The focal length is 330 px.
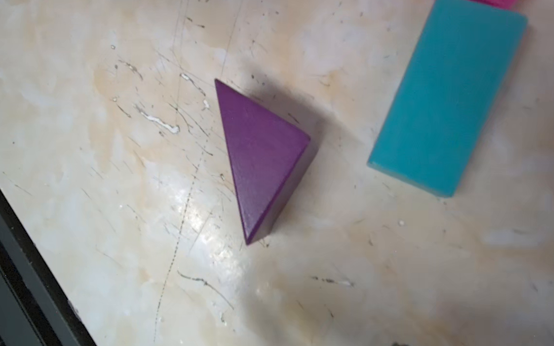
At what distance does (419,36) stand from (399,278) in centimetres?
8.5

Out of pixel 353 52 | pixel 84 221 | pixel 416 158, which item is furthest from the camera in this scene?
pixel 84 221

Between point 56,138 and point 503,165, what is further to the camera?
point 56,138

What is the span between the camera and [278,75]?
0.15m

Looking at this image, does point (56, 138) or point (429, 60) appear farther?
point (56, 138)

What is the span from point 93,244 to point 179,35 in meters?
0.11

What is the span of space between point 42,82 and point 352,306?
0.626 ft

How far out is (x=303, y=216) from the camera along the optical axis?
13.9 cm

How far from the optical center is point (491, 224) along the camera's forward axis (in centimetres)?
12.5

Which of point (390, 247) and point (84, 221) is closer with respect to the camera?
point (390, 247)

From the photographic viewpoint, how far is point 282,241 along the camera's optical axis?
0.14 metres

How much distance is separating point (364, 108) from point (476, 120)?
4.0cm

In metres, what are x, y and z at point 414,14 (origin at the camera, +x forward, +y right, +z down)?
(0.135, 0.055, -0.059)

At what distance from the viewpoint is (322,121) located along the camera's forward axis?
14.0cm

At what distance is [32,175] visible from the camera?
0.565 ft

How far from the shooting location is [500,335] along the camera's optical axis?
0.12 metres

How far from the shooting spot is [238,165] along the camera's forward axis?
11.6 cm

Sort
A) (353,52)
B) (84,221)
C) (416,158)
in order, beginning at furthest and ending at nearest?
1. (84,221)
2. (353,52)
3. (416,158)

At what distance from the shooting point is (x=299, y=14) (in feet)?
0.48

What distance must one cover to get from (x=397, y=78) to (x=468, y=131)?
0.03 m

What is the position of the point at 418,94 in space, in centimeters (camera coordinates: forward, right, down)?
(11.9, 4.9, -2.6)

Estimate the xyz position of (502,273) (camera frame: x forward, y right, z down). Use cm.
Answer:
(12.3, 8.2, 3.4)

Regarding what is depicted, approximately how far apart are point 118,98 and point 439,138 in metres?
0.15
